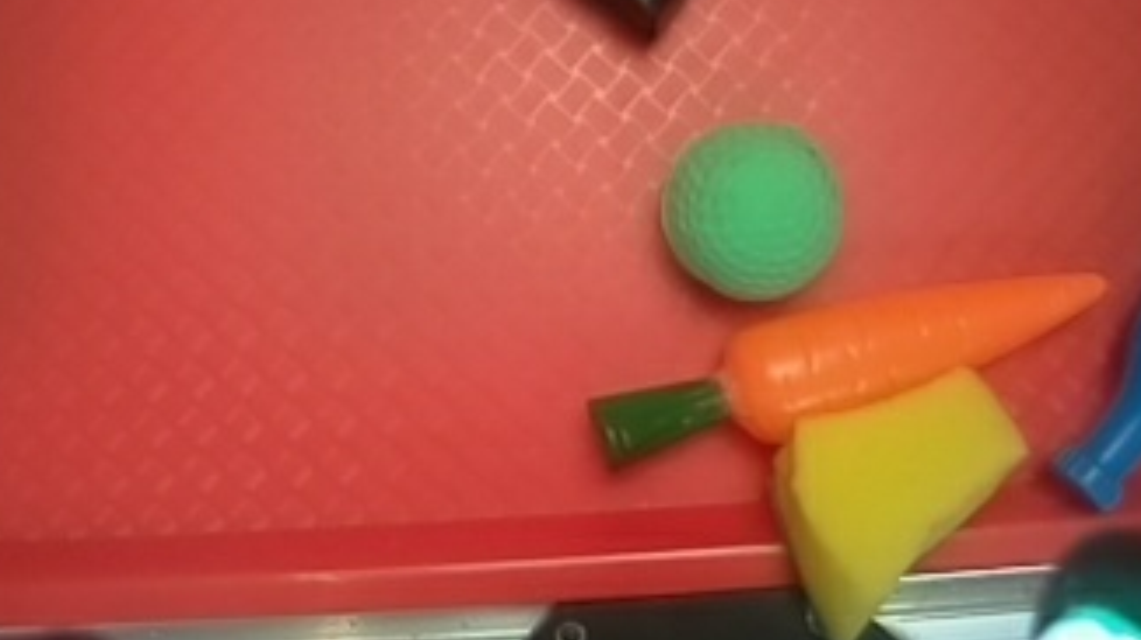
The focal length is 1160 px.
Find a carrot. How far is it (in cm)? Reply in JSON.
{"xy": [834, 358], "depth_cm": 28.5}
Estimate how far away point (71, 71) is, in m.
0.315
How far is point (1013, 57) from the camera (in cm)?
31.8
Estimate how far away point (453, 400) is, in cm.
31.0
